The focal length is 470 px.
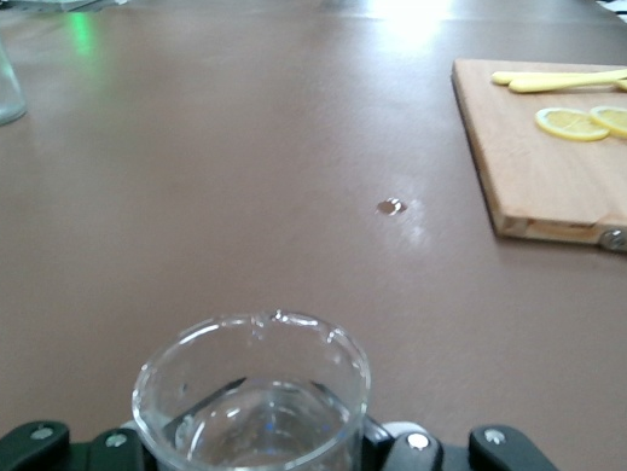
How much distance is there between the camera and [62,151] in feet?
1.313

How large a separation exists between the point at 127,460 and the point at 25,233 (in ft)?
0.833

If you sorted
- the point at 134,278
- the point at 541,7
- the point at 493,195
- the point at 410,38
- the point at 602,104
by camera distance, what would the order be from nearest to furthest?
1. the point at 134,278
2. the point at 493,195
3. the point at 602,104
4. the point at 410,38
5. the point at 541,7

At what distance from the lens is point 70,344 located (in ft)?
0.754

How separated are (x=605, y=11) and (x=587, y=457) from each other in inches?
35.32

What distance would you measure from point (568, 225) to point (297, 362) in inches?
8.28

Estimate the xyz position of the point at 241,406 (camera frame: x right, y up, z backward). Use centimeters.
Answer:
(-2.2, -5.1, -14.0)

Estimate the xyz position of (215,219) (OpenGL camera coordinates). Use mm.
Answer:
(-66, 11, -315)

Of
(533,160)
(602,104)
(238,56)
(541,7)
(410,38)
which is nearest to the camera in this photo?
(533,160)

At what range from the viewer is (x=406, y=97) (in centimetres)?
49.0

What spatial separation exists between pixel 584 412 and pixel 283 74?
1.551 ft

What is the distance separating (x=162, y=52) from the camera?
63.7 centimetres

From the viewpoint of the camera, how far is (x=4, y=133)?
432 mm

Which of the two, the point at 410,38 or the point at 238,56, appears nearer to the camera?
the point at 238,56

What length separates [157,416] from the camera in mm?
117

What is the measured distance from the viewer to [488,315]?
0.242 m

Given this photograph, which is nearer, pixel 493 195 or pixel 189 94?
pixel 493 195

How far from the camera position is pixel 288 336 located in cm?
15.1

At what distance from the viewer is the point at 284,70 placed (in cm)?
56.5

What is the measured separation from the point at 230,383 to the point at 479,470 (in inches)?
2.93

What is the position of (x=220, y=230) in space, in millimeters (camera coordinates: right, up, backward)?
(-60, 4, -305)

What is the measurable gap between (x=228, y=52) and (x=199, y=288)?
18.23 inches
